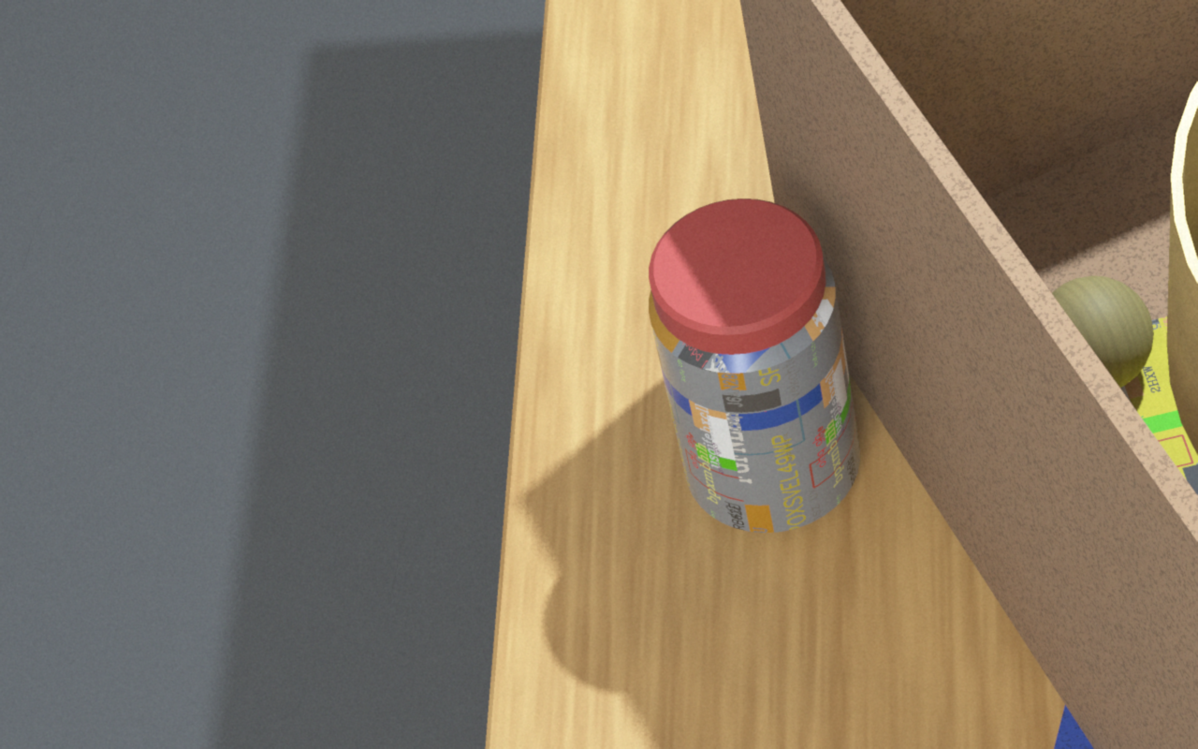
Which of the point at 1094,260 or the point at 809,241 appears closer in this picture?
the point at 809,241

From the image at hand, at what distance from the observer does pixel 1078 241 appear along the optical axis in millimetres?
1246

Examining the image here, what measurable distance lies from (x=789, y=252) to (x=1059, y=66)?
17.6 cm

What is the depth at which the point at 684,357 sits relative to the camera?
1.11m

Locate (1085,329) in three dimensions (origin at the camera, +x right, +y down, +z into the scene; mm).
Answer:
(173, -16, 1153)

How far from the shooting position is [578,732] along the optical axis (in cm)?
115.1

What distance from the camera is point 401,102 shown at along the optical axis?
2411 mm

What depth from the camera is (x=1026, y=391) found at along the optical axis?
1.00m

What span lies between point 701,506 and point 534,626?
76mm

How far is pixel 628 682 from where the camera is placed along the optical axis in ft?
3.81

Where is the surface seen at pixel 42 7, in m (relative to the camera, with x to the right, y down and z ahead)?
(-0.435, -0.287, 2.532)

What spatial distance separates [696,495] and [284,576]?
100.8cm

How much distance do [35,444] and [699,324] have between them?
1247 millimetres

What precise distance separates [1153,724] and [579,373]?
30.9 centimetres

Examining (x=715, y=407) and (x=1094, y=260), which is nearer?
(x=715, y=407)

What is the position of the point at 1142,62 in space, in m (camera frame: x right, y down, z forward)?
(0.209, -0.120, 1.245)

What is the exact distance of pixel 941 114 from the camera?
1.22 m

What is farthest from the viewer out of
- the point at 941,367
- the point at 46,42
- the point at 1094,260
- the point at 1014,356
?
the point at 46,42

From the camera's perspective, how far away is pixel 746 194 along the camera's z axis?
1.29 meters

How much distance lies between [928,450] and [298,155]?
1295mm

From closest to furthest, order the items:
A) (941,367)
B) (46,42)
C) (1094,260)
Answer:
(941,367) → (1094,260) → (46,42)

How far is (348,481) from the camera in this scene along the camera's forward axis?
2204 mm

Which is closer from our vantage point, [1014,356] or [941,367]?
[1014,356]
